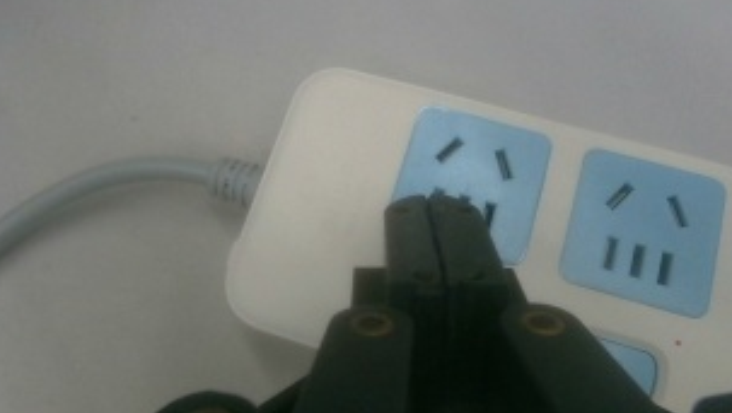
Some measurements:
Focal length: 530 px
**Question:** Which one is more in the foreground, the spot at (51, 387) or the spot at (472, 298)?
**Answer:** The spot at (472, 298)

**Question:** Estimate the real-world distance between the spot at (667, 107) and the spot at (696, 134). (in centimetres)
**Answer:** About 1.2 cm

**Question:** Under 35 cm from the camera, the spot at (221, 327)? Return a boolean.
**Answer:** True

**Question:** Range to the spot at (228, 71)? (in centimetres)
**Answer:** About 17.3 cm

